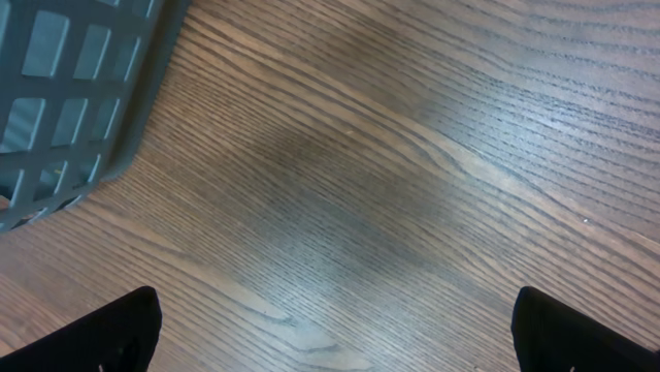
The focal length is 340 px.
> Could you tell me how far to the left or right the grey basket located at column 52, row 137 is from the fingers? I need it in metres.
left: 0.14 m
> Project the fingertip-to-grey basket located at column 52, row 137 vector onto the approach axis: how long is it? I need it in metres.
0.09 m
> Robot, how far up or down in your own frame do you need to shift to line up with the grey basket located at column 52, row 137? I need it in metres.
up: 0.02 m
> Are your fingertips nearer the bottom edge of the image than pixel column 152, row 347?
no
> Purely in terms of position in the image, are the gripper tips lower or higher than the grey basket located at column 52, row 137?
lower
